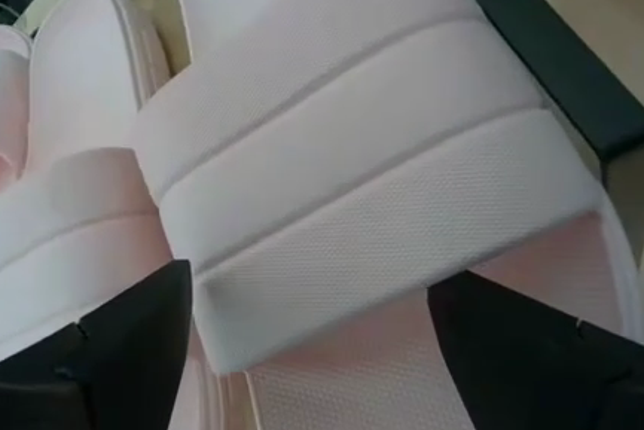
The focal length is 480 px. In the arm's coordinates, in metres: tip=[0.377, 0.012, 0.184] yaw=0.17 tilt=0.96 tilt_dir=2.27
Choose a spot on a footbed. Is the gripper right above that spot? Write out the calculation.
Footbed: pixel (356, 377)
Where the gripper would land: (314, 287)
Gap right in the image ~ -0.004 m
Gap up in the image ~ -0.018 m
Image right, in the arm's axes = (cos(yaw), sin(yaw)) = (cos(0.17), sin(0.17)) = (0.986, 0.169)
Image up, in the arm's axes = (-sin(yaw), cos(yaw)) = (-0.169, 0.986)
Move = gap right * image right + gap up * image up = -0.004 * (0.986, 0.169) + (-0.018) * (-0.169, 0.986) = (-0.001, -0.018) m
New position = tip + move = (0.377, 0.012) + (-0.001, -0.018) = (0.376, -0.006) m
Length of the move = sqrt((-0.001)**2 + (-0.018)**2) = 0.018 m
Lined up (within 0.02 m)? 0.018 < 0.02, so yes
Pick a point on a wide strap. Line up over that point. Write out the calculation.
Wide strap: pixel (369, 200)
Where the gripper would land: (314, 287)
Gap right in the image ~ 0.018 m
Gap up in the image ~ 0.014 m
Image right, in the arm's axes = (cos(yaw), sin(yaw)) = (cos(0.17), sin(0.17)) = (0.986, 0.169)
Image up, in the arm's axes = (-sin(yaw), cos(yaw)) = (-0.169, 0.986)
Move = gap right * image right + gap up * image up = 0.018 * (0.986, 0.169) + 0.014 * (-0.169, 0.986) = (0.015, 0.017) m
New position = tip + move = (0.377, 0.012) + (0.015, 0.017) = (0.392, 0.029) m
Length of the move = sqrt(0.015**2 + 0.017**2) = 0.023 m
Lined up already (within 0.02 m)? 0.023 >= 0.02, so no
